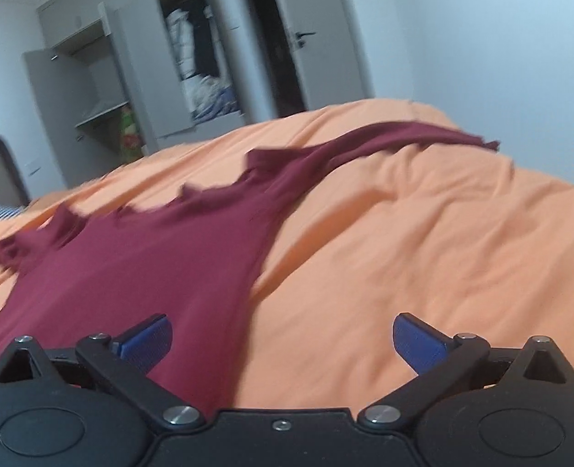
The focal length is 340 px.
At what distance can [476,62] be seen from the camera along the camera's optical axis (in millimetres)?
1602

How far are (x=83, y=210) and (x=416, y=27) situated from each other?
8.511ft

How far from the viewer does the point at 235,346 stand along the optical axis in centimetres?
23.0

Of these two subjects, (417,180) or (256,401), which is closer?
(256,401)

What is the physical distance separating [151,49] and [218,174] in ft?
8.86

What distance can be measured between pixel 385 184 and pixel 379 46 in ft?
9.32

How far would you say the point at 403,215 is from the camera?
0.32 meters

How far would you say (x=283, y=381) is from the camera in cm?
19.4

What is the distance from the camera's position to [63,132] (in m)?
2.75

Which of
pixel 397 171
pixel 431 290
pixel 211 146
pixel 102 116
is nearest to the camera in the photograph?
pixel 431 290

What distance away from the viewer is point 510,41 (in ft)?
3.93

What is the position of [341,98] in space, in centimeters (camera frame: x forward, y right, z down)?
(259.1, 44.1, -108.9)

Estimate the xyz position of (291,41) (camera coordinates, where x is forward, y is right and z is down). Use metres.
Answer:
(2.071, 0.035, -1.305)

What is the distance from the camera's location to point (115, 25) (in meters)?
2.32

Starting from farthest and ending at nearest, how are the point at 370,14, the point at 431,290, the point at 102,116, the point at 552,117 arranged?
the point at 102,116
the point at 370,14
the point at 552,117
the point at 431,290

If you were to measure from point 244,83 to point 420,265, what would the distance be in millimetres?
2897

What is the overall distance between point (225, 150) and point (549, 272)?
71.0 centimetres

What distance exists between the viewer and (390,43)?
2613 millimetres

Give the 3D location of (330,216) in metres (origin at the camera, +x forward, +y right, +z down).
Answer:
(0.343, 0.044, -0.017)

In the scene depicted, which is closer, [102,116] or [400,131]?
[400,131]

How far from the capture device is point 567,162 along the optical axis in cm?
109.5

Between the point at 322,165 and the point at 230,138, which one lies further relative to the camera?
the point at 230,138

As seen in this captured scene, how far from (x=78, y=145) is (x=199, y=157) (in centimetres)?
304.5
